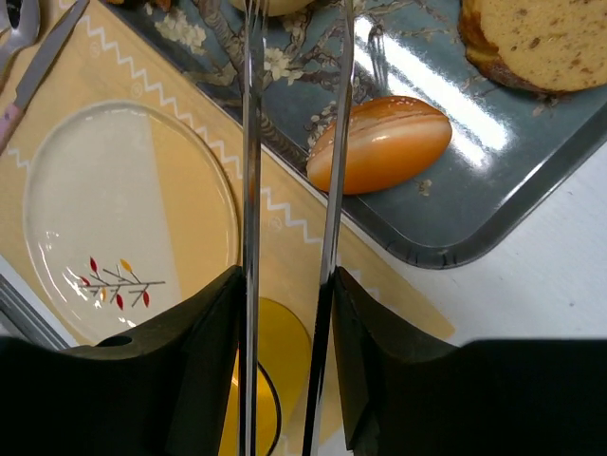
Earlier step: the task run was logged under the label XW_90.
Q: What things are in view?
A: Tray, breads, plate, cutlery, yellow round item, metal tongs, black gripper
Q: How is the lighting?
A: Fairly dim, with bright glare on the tray
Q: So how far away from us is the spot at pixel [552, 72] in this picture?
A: That's 18.7 centimeters.
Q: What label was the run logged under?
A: The run was logged under the label XW_90.
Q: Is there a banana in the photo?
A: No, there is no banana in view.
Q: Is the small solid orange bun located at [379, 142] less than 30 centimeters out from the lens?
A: yes
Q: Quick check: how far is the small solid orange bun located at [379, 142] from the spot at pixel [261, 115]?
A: Best guess: 10.4 centimeters.
